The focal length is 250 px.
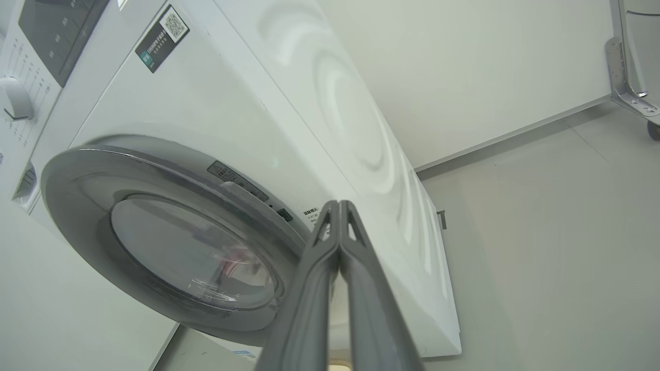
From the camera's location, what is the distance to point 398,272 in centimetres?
38.3

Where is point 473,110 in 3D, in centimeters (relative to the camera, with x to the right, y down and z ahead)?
(44.8, -28.8, 78.9)

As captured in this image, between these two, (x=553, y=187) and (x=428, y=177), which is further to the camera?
(x=428, y=177)

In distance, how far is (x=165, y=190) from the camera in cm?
27.8

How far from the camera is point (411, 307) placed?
16.73 inches

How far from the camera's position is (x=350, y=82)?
19.79 inches

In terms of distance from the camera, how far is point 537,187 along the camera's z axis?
711 millimetres

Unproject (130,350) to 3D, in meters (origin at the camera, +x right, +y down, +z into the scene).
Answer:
(-0.818, 0.615, 1.016)

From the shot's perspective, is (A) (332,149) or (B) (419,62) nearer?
(A) (332,149)

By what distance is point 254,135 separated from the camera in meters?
0.26

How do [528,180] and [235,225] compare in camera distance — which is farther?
[528,180]

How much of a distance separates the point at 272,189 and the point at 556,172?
2.730ft

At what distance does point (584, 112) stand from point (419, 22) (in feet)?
2.13

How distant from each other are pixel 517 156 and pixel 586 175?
0.717 feet

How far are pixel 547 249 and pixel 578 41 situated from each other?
55.1 centimetres

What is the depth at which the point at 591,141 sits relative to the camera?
2.345ft

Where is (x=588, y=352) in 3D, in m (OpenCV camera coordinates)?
(0.440, 0.257, 0.403)

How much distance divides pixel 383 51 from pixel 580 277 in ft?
2.38

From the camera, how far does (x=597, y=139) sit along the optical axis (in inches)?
27.83

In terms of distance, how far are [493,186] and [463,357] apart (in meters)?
0.54

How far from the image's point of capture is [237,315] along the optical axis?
49.2cm

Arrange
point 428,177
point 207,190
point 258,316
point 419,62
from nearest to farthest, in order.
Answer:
point 207,190, point 258,316, point 419,62, point 428,177

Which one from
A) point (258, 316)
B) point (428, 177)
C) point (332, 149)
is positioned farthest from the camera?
point (428, 177)
